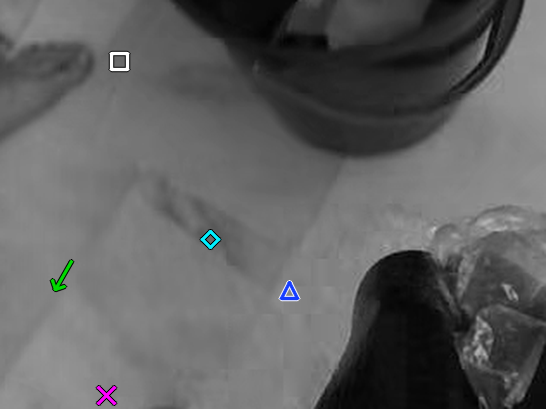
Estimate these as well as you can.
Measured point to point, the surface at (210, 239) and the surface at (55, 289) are 17.4 centimeters apart.
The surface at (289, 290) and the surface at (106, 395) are 21.7 centimeters apart.
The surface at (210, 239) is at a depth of 75.5 centimeters.
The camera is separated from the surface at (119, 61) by 82.4 centimeters.
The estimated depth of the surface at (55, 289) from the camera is 77.1 centimeters.
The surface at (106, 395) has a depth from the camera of 73.4 centimeters.
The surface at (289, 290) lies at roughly 72.7 centimeters from the camera.
